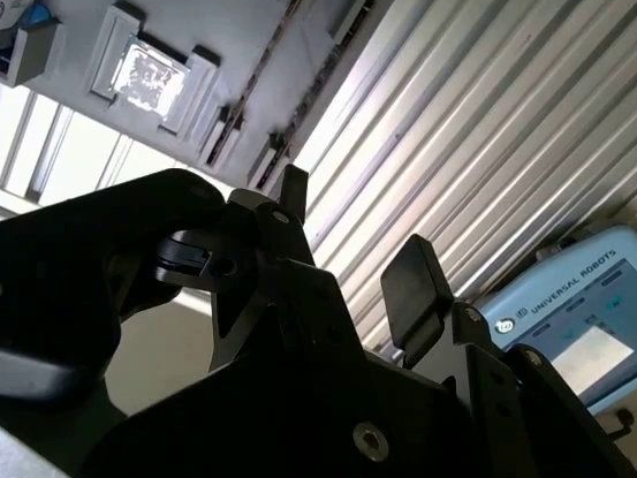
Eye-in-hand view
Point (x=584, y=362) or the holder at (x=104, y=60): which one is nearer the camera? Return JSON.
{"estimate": "holder at (x=104, y=60)"}

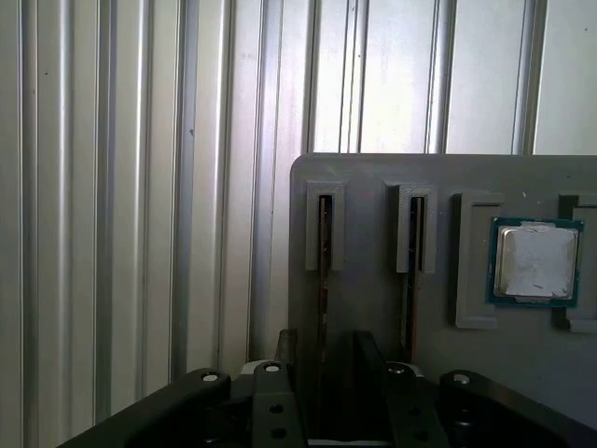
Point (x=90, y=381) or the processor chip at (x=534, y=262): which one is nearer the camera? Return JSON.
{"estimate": "processor chip at (x=534, y=262)"}

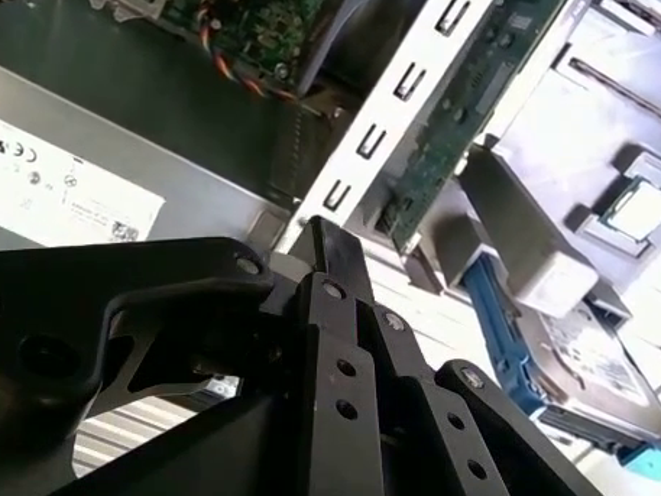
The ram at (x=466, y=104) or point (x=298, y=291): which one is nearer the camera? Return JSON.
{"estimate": "point (x=298, y=291)"}

